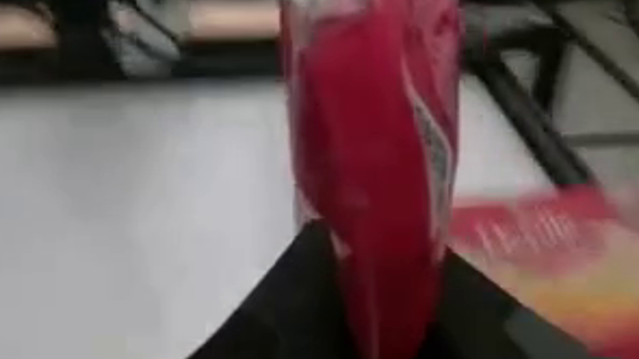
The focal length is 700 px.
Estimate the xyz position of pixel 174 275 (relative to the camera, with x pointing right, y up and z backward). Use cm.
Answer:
(-9.0, -5.9, -43.3)

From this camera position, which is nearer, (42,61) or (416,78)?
(416,78)

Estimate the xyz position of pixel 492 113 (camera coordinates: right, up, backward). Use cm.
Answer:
(14.7, 5.7, -60.1)

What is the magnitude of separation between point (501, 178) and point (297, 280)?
18.42 inches

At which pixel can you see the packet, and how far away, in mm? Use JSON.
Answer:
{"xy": [380, 243], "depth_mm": 70}

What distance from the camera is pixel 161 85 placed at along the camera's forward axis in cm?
61.6

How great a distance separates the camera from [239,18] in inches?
27.94

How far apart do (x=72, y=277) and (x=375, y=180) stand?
0.395m

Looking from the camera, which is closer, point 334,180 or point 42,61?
point 334,180

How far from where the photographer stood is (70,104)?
583 millimetres

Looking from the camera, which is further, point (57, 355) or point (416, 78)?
point (57, 355)

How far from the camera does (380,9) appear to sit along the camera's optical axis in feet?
0.217

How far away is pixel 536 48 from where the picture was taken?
0.644 m

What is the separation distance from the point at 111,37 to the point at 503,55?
14.01 inches

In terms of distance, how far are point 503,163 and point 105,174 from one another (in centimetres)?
30.1

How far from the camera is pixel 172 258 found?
1.459ft

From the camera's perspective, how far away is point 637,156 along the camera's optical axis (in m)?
2.073

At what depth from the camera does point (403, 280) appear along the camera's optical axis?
72 millimetres
